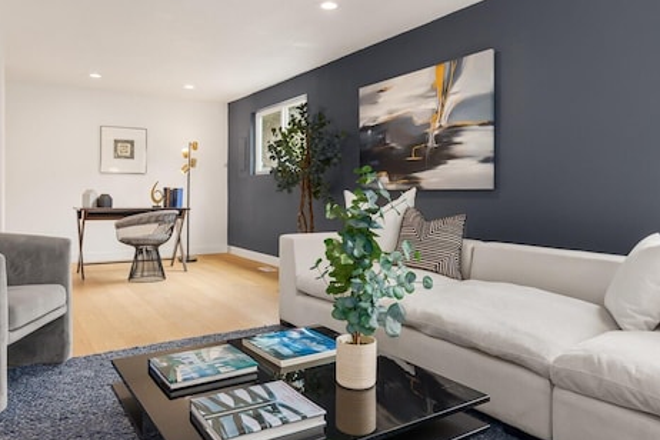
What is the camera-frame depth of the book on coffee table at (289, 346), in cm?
184.6
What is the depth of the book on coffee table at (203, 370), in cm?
164.5
